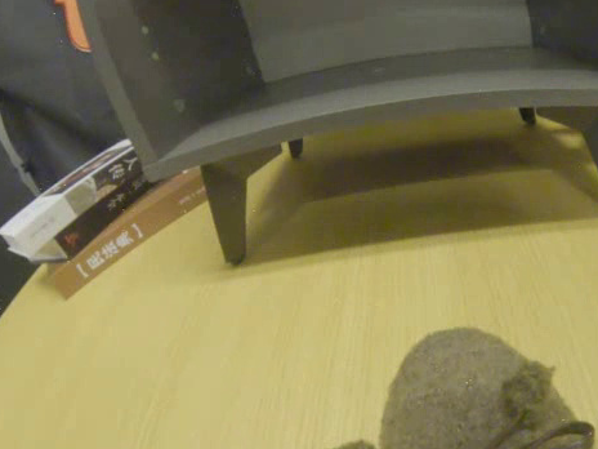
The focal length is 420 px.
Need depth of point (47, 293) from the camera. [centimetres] 50.9 cm
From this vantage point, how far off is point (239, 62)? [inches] 18.5 in
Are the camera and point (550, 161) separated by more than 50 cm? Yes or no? No
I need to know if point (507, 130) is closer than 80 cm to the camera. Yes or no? Yes
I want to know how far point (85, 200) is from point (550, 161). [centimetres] 53.4 cm
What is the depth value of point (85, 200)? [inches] 18.6 in
